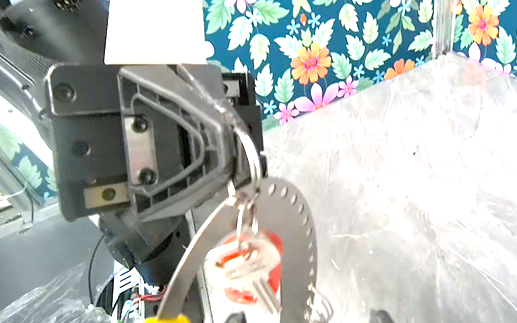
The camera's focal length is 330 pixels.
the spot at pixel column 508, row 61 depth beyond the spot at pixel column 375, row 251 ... 21.6 centimeters
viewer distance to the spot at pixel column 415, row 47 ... 82.7 centimeters
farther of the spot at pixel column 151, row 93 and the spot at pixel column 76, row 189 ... the spot at pixel column 76, row 189
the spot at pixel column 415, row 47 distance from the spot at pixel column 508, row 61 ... 23.1 centimeters
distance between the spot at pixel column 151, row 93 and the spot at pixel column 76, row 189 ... 5.8 centimeters
